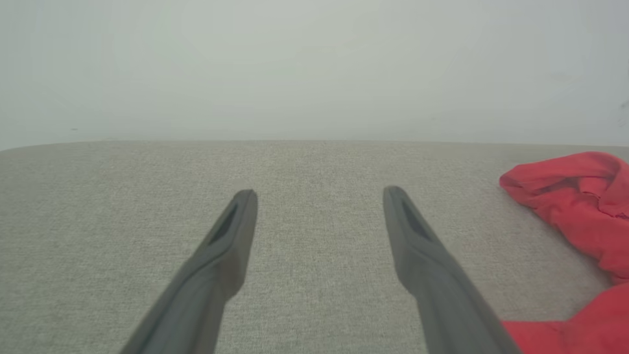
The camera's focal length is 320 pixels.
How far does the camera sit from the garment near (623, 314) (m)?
0.180
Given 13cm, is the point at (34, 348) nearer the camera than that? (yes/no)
No
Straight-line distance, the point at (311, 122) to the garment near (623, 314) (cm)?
51.5
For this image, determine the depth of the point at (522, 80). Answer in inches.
23.0
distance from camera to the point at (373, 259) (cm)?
25.2
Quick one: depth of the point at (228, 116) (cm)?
59.9
